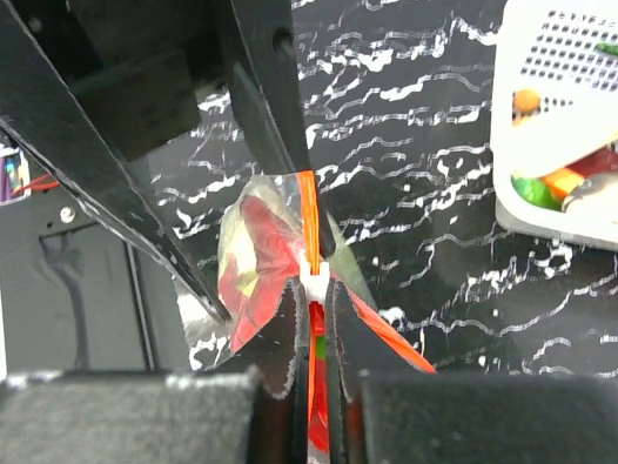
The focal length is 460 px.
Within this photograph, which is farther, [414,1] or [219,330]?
[414,1]

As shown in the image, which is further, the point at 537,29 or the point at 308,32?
the point at 308,32

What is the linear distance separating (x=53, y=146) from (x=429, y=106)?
1.541ft

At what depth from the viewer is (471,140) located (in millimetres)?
512

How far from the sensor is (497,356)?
42.6 cm

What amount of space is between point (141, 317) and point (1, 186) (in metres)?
0.22

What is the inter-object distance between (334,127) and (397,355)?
1.494ft

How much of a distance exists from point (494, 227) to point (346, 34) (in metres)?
0.30

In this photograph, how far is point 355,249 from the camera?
0.47 meters

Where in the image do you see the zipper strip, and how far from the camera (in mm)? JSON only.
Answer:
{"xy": [310, 212], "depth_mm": 155}

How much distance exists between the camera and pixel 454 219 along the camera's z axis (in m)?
0.48

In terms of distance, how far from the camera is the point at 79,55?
14.4cm

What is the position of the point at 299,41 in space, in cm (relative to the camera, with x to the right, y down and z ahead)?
(-1.2, -23.5, 56.5)

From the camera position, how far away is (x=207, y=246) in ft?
1.54

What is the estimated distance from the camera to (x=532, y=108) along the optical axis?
503 millimetres

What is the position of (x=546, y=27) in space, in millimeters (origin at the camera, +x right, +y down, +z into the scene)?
(253, -218, 476)

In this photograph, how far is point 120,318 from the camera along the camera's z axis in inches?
17.33

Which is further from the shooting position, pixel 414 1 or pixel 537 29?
pixel 414 1
